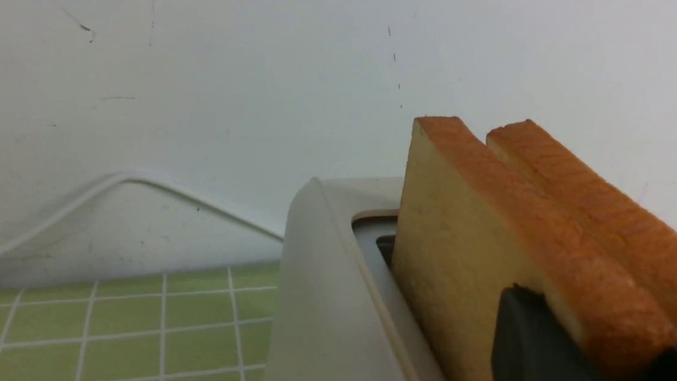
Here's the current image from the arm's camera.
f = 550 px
- what is distance of the surface at (359, 370) to the camera
- The picture puts the surface at (359, 370) at a depth of 6.4in.
- How far apart, point to point, are the surface at (269, 232) and the surface at (359, 370)?
- The distance separating the surface at (269, 232) and the surface at (359, 370) is roughly 11.5in.
- So how far away from us is the surface at (193, 96) in this picture?
- The surface at (193, 96) sits 14.7in from the camera.
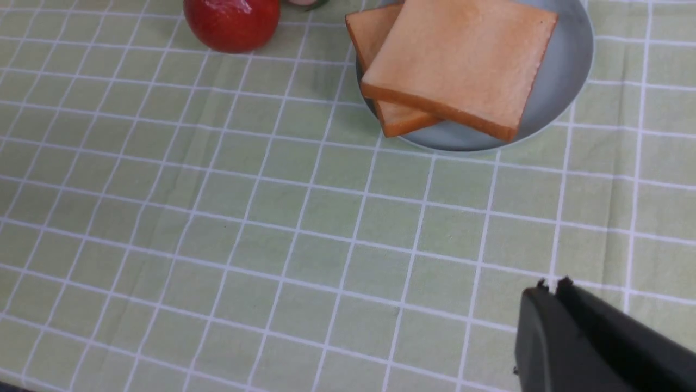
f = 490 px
- what is distance of the surface at (531, 147) to the camera
- The picture puts the surface at (531, 147) at a depth of 14.9in.
- How far apart, point to point, are the surface at (488, 271) and the surface at (222, 374)?
- The distance separating the surface at (488, 271) and the surface at (222, 374) is roughly 8.3in.
- So how far away from us is the surface at (488, 271) in this picture?
- The surface at (488, 271) sits 13.9in from the camera.
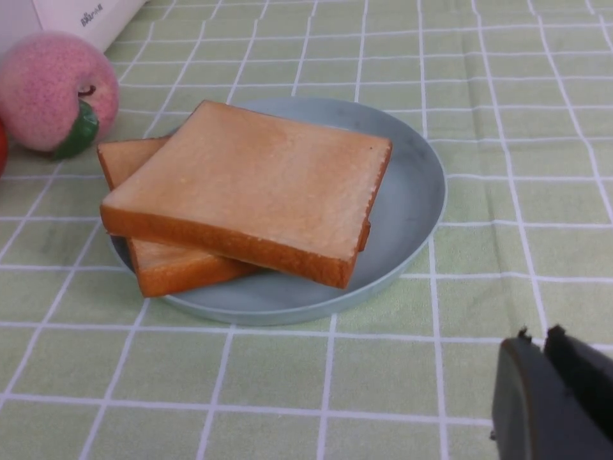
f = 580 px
- what is distance of the surface at (248, 233) to the camera
- The picture puts the surface at (248, 233) at a depth of 10.2in.
- How far apart, point to point, are the surface at (6, 302) and the surface at (363, 356)?
- The distance separating the surface at (6, 302) and the surface at (363, 356) is roughly 7.5in.
- So how far away from us is the surface at (363, 356) in this picture?
- The surface at (363, 356) sits 10.2in from the camera.
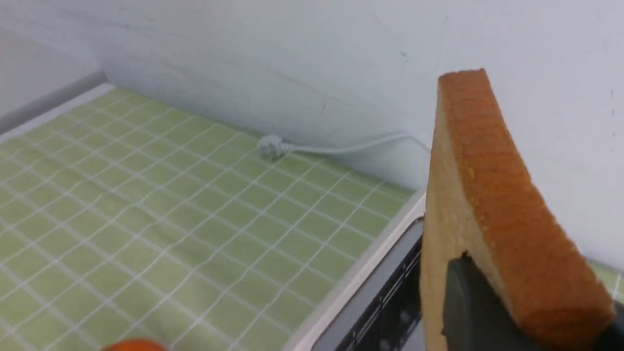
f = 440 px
- what is distance of the surface at (150, 44) to the camera
- The picture puts the surface at (150, 44) at a depth of 28.6in.
- How far apart, point to point, are the surface at (202, 201) and the surface at (130, 240)?
- The distance separating the surface at (202, 201) and the surface at (130, 240) is roughly 4.0in.
- So how far away from us is the surface at (513, 63) in this picture?
- The surface at (513, 63) sits 16.0in from the camera.
